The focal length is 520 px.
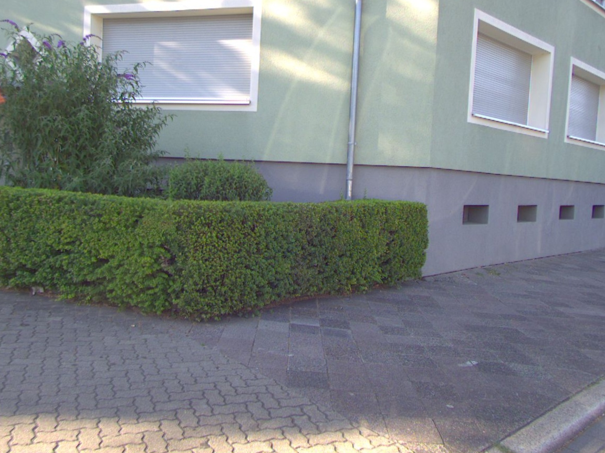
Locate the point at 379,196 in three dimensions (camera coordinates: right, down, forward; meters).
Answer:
(1.06, -0.41, 7.44)

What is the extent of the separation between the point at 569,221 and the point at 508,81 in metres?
3.69

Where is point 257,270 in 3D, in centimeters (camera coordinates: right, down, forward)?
(-45, 41, 514)

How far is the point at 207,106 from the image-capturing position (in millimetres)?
8309

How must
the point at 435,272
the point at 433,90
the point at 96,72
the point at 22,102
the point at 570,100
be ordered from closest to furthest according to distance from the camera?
the point at 22,102, the point at 96,72, the point at 433,90, the point at 435,272, the point at 570,100

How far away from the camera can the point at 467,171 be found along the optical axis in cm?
866

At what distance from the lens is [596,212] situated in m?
13.8

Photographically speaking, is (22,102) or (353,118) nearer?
(22,102)

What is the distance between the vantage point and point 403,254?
7.20 m

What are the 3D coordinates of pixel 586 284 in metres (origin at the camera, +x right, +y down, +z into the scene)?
(4.30, 0.84, 8.52)

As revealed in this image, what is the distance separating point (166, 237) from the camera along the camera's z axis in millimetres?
4733

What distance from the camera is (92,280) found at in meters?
5.12

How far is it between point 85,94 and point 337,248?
3.52 m

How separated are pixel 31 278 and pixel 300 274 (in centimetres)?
279

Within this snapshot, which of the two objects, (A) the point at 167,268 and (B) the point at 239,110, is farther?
(B) the point at 239,110

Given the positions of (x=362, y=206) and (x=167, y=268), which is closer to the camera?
(x=167, y=268)

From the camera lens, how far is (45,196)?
4.94 m

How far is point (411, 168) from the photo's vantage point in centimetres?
791

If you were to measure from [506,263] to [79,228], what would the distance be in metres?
7.43

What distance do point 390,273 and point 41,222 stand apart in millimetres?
4349

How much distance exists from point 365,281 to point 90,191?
11.6 ft

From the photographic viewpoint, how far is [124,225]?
4765 millimetres

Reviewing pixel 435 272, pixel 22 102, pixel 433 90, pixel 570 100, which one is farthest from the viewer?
pixel 570 100
